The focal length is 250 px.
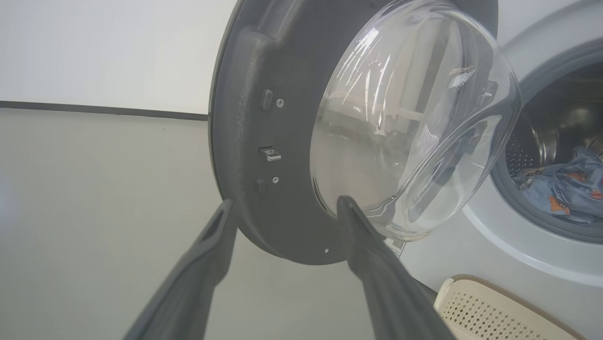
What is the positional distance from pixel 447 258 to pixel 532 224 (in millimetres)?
186

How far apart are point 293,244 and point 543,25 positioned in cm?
51.5

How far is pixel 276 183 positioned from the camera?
0.239 metres

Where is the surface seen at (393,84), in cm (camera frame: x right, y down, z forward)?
(8.9, -8.3, 24.0)

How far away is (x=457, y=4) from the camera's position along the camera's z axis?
0.927ft

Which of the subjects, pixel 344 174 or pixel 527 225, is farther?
pixel 527 225

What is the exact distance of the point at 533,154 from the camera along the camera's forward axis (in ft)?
2.271

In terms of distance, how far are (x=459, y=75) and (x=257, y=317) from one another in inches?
22.27

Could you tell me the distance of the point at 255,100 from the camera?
0.191 m

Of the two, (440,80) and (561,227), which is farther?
(561,227)

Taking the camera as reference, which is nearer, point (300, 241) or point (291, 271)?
point (300, 241)

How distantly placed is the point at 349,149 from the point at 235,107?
0.403 feet

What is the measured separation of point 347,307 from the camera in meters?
0.579

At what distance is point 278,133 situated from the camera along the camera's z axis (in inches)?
8.50

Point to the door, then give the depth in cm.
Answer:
(288, 57), 19.2 cm

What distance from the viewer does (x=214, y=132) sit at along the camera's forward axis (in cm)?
20.2

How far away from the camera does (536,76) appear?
409 mm

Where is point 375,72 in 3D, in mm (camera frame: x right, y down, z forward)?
(69, -91, 233)
